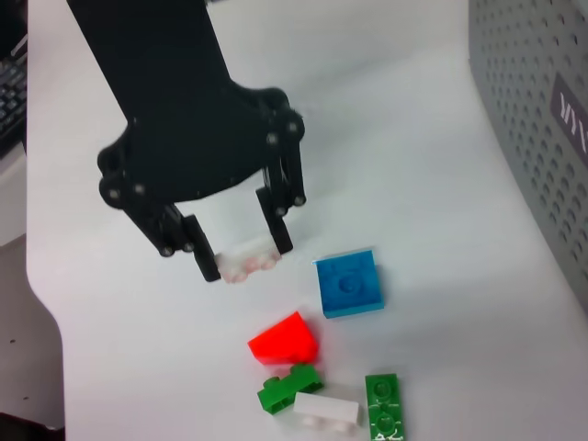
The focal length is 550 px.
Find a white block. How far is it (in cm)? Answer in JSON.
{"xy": [333, 413], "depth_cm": 26.5}
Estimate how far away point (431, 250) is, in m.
0.303
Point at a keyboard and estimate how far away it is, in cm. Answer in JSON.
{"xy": [15, 68], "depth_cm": 76.7}
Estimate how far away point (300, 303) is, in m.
0.308
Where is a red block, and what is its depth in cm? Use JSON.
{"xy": [288, 342], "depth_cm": 28.7}
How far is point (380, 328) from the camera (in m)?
0.290
